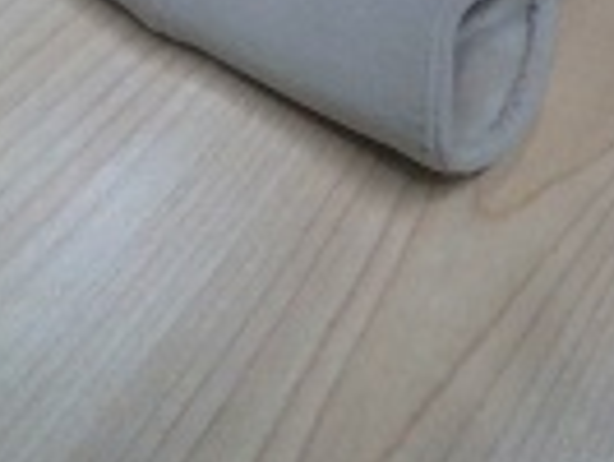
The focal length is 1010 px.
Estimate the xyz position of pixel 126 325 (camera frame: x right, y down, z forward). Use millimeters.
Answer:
(-25, 13, 141)

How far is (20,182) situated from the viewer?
0.153 metres

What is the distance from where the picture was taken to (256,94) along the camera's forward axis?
0.564 ft

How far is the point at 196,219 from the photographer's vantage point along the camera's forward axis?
15.4 centimetres

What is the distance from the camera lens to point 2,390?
0.433 feet

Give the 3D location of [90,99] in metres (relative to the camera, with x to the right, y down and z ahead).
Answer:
(-0.037, -0.022, 0.166)

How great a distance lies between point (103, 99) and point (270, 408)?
0.061 meters

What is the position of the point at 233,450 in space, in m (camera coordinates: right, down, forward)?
(-0.010, 0.028, 0.132)

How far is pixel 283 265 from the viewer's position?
15.1 centimetres

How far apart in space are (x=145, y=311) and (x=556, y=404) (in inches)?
2.28

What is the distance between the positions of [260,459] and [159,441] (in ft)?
0.043

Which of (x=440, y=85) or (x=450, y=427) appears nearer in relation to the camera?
(x=450, y=427)

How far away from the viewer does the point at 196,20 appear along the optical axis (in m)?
0.176

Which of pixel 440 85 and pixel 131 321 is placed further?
pixel 440 85

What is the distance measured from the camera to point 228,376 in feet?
0.454

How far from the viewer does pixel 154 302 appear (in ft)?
0.471

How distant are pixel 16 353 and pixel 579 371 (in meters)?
0.078

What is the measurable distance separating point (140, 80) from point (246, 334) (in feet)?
0.172

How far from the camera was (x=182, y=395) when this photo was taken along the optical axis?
136mm

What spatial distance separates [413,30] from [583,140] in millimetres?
35

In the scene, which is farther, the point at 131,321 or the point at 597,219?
the point at 597,219
